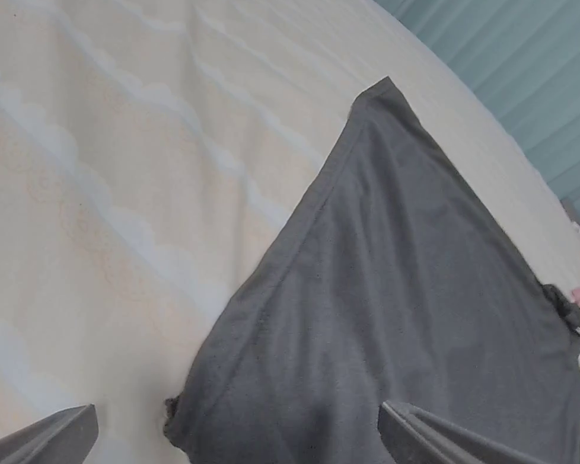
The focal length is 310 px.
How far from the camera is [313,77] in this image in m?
0.311

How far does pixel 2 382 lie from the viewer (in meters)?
0.073

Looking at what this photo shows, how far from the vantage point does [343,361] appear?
0.493 feet

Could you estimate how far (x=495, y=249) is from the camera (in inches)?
13.62

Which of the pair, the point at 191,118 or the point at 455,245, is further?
the point at 455,245

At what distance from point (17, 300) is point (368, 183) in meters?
0.240

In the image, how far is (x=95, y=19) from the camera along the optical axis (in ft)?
0.615

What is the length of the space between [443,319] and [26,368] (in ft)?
0.837

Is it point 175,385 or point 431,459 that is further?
point 175,385

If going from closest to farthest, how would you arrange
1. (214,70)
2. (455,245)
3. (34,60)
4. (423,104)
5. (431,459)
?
(431,459), (34,60), (214,70), (455,245), (423,104)

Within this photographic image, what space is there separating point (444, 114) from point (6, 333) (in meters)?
0.673

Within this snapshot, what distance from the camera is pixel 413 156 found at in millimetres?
321

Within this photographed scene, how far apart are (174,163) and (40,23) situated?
0.539 feet

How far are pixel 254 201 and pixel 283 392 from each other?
0.104 metres

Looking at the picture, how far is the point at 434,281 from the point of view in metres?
0.237

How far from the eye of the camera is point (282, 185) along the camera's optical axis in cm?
19.7

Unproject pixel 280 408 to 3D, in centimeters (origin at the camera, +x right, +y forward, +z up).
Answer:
(-0.2, 12.1, -7.6)

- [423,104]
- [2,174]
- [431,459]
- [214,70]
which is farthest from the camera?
[423,104]

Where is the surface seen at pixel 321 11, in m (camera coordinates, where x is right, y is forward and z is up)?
(0.069, 0.501, 0.398)

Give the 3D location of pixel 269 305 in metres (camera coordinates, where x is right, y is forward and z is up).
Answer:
(-0.009, 0.143, -0.035)

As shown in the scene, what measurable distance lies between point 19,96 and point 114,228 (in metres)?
0.103

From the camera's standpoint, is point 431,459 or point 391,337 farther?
point 391,337

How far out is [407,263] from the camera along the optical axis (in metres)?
0.226
